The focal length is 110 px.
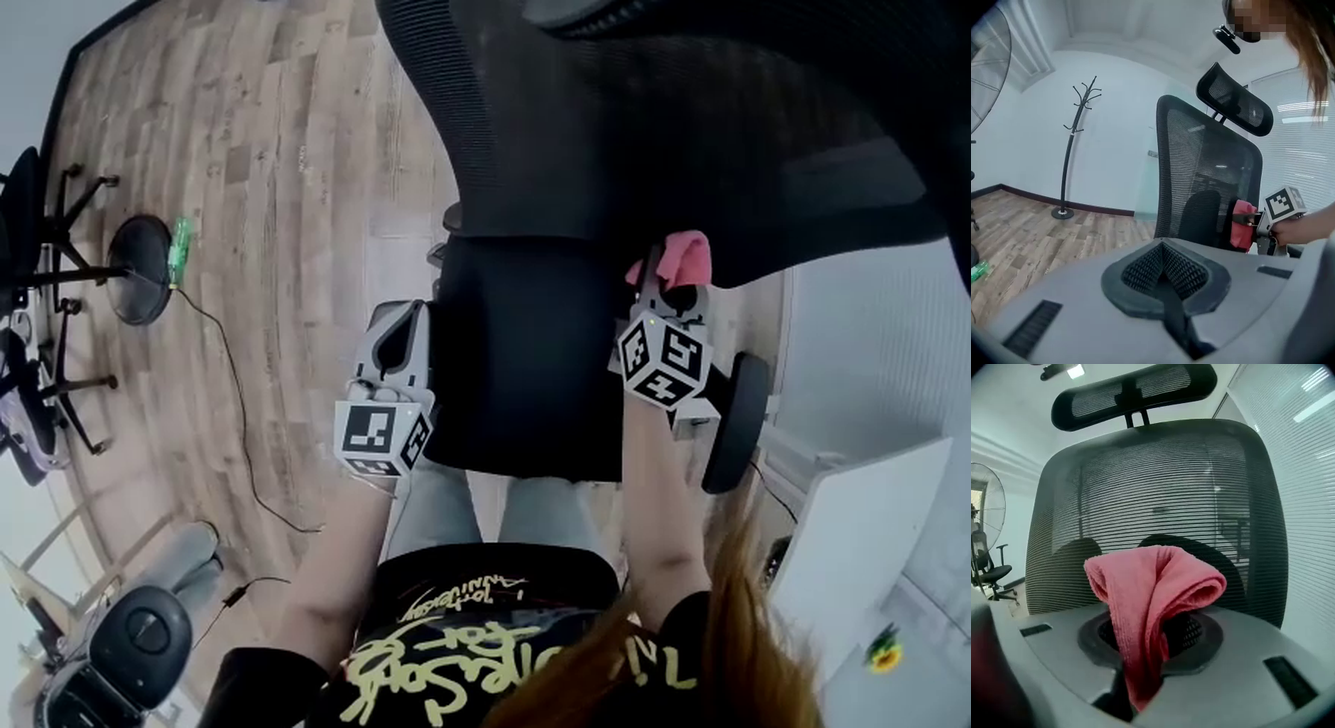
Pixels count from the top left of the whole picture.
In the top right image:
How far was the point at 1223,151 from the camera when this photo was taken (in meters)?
0.329

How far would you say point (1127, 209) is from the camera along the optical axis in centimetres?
154.7

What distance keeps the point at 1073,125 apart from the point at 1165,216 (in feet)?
4.753

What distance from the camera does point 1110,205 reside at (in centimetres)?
148.0

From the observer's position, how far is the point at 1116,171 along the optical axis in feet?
4.716

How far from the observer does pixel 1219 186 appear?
0.295 metres

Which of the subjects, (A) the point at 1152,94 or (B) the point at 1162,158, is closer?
(B) the point at 1162,158

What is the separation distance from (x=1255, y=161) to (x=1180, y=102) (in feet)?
1.344

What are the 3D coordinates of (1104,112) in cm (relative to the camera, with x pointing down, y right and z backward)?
(-94.7, -67.4, -125.6)

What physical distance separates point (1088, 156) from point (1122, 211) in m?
0.906

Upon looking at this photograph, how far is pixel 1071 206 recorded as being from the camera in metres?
1.313

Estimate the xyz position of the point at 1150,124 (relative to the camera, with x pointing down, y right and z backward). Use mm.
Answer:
(-841, -42, -1463)

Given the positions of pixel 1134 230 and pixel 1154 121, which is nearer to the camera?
pixel 1134 230

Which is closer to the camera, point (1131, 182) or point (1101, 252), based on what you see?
point (1101, 252)

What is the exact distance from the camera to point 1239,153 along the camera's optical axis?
1.144ft

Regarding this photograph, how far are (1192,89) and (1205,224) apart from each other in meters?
2.350

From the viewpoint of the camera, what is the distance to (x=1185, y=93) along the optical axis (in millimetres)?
1543

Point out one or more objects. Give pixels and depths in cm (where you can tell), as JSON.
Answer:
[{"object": "pink cloth", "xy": [1242, 224], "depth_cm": 21.8}, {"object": "headrest", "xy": [1236, 100], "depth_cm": 27.4}, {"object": "fan", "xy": [973, 93]}, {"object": "black mesh chair", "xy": [1208, 179]}, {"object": "coat stand", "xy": [1067, 152], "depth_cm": 106.6}]
